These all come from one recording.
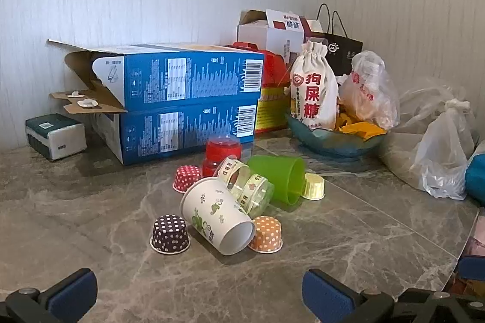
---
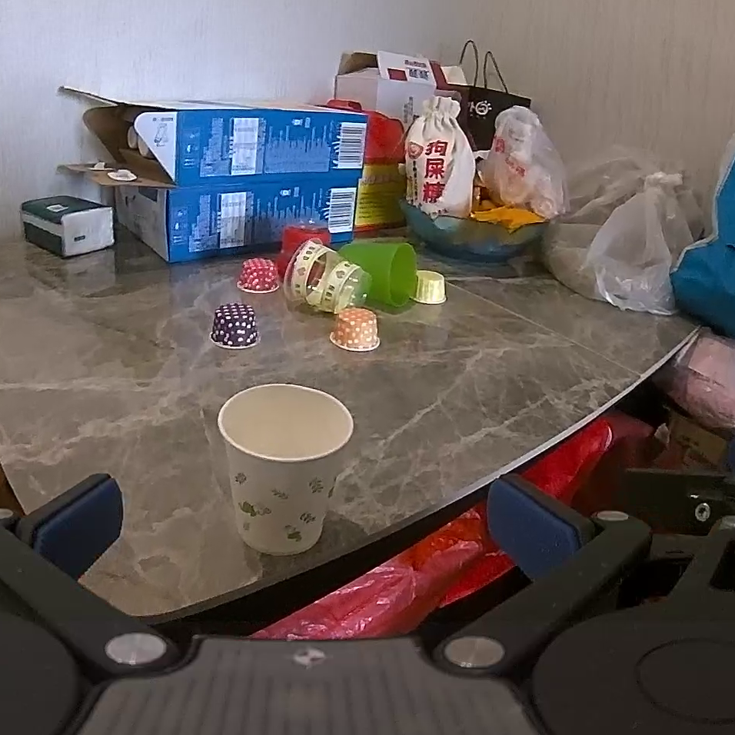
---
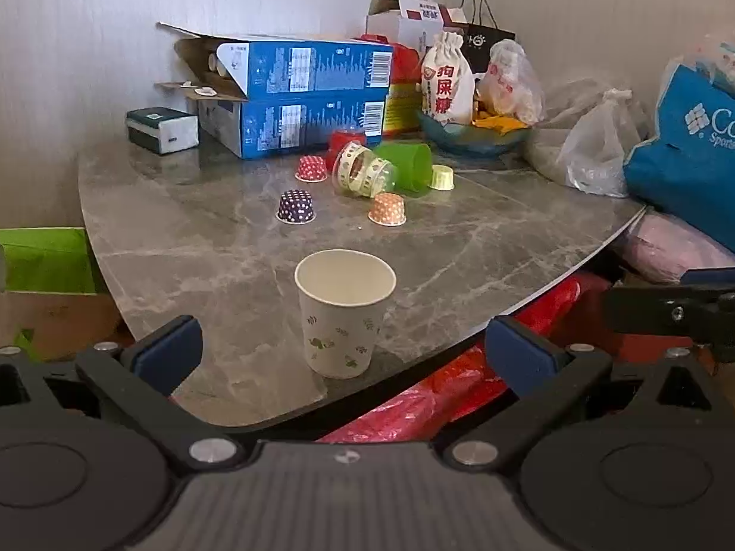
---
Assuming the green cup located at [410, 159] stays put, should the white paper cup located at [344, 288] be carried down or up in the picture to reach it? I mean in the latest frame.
up
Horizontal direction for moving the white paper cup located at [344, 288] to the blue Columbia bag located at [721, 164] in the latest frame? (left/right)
right
